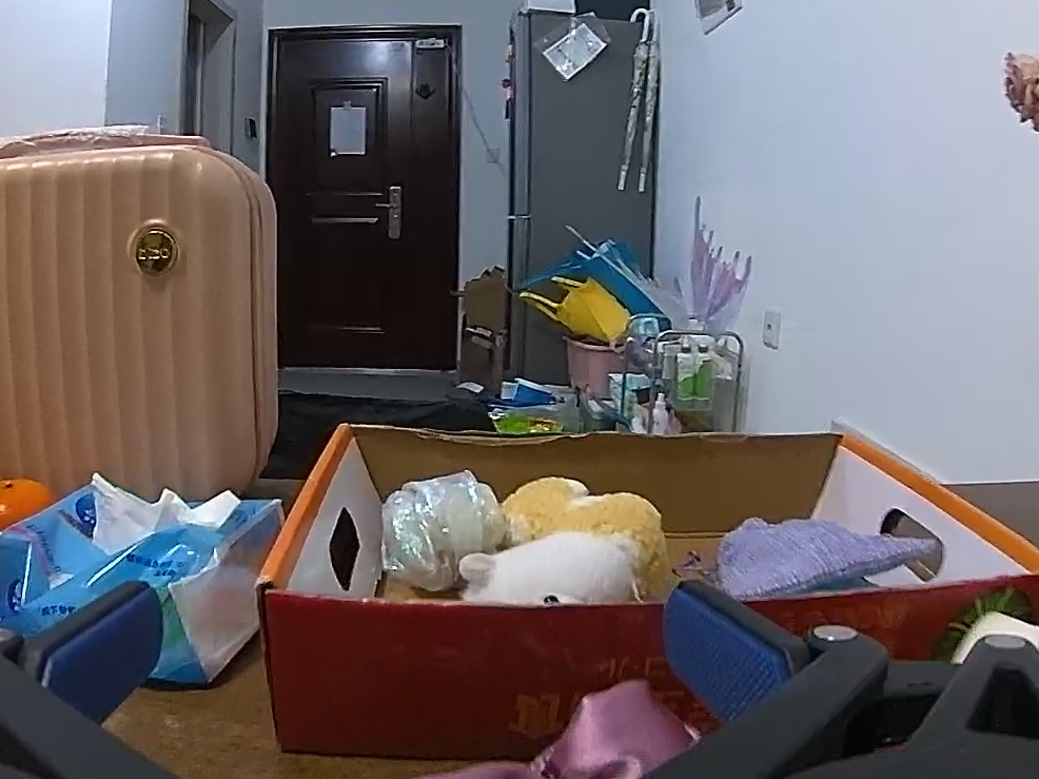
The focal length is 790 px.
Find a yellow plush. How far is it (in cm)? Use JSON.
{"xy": [615, 519], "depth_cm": 36.6}
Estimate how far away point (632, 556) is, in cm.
35.4
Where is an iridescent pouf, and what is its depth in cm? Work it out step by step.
Position in the image: (436, 524)
Edges: (381, 545), (505, 523)
Size in pixels = sqrt((505 - 381)^2 + (545 - 523)^2) = 126 px
Physical size: about 6.4 cm
Distance from the camera = focal length * physical size / size in pixels = 790 * 6.4 / 126 = 40.1 cm
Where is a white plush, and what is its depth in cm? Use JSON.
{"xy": [557, 571], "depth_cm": 33.7}
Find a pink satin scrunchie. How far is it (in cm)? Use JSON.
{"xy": [589, 751], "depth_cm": 20.5}
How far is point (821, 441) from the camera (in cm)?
46.6
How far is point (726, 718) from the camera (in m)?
0.106
